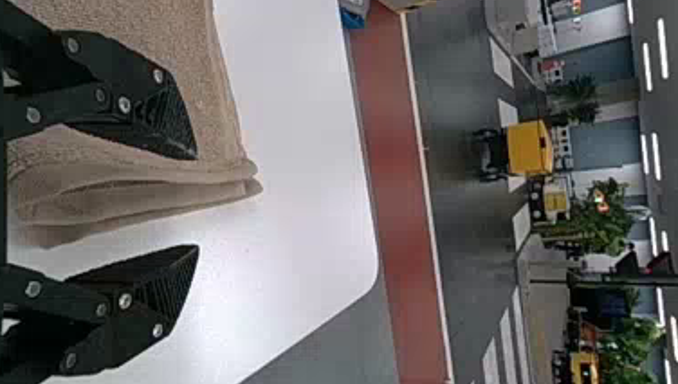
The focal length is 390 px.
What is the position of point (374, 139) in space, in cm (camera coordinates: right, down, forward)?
(21.3, -31.6, 239.0)

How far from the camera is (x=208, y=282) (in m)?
0.285

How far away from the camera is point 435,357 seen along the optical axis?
9.567 ft

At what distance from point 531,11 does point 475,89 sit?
341.3 cm

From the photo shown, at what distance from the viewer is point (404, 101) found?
288.6 cm

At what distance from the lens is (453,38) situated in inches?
170.66

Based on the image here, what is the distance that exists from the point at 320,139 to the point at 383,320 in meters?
2.028

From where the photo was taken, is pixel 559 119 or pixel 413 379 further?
pixel 559 119

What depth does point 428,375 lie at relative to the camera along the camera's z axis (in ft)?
9.014

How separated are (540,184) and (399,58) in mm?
6597

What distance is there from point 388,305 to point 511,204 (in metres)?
4.779

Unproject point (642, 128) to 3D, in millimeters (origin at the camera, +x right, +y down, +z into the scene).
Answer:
(9353, -1938, 12102)

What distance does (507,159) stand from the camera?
4.493 m

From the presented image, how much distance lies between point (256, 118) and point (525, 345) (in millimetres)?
6778

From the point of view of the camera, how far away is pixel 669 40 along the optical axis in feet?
26.235

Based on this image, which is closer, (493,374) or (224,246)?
(224,246)

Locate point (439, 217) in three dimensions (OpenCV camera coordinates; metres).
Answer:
(0.843, 0.215, 3.308)

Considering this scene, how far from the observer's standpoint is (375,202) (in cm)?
232.2

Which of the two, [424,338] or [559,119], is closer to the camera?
[424,338]

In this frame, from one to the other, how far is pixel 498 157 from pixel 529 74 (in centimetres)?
757.5

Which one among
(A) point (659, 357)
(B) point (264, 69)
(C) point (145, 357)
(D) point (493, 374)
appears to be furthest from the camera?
(A) point (659, 357)

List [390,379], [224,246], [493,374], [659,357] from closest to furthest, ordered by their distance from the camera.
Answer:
[224,246]
[390,379]
[493,374]
[659,357]

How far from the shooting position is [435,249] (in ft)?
10.307
